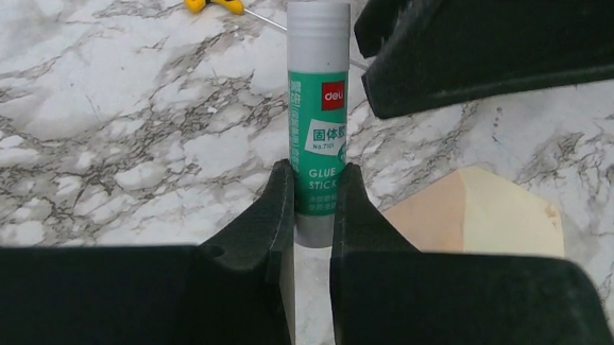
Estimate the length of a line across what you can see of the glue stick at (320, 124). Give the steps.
Physical size: about 1.8 cm
Opposite edges: (289, 124), (345, 124)
Size in the image = 345 - 289 = 56 px
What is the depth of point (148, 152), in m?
0.36
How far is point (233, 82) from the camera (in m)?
0.40
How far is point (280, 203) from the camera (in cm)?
10.5
